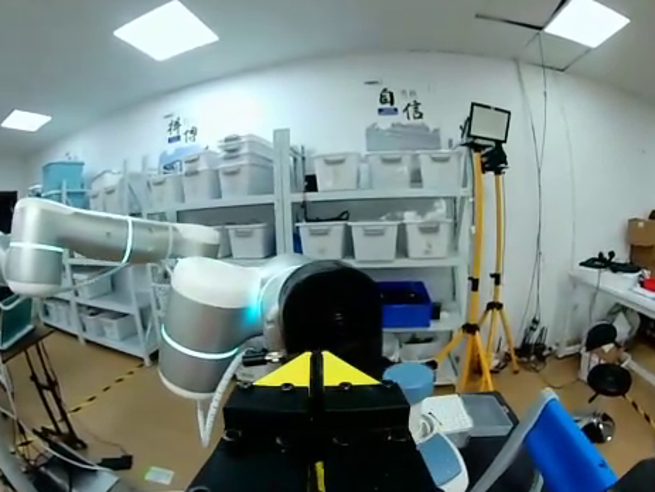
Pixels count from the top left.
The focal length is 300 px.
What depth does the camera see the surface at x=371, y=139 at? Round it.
222 cm
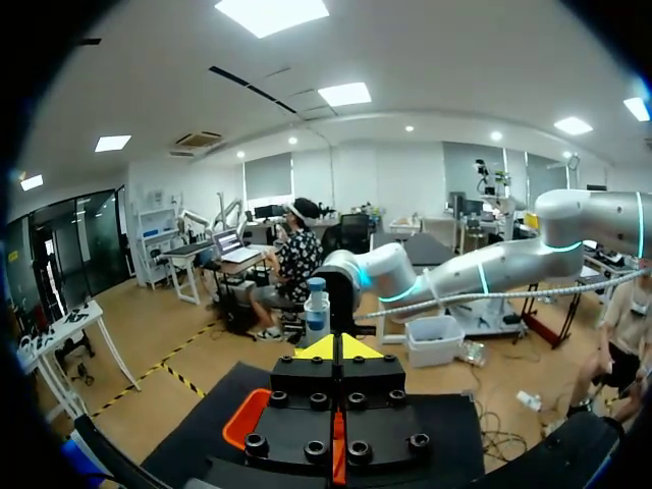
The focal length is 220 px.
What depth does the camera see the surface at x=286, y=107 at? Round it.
253 cm
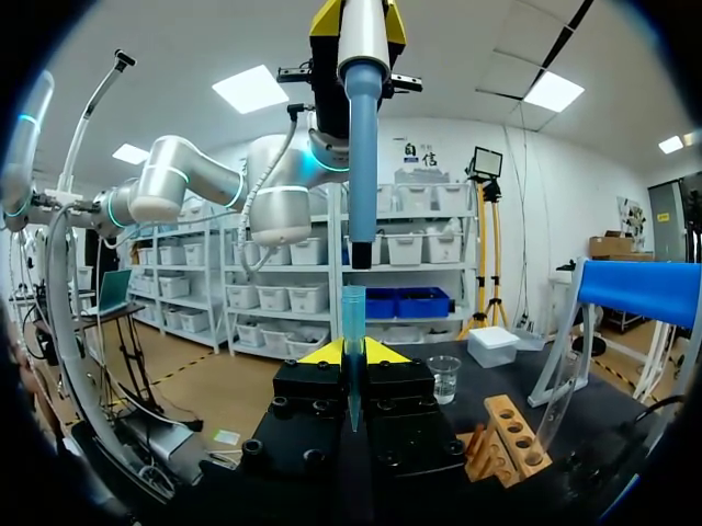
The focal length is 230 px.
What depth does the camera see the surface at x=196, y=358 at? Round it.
182 cm
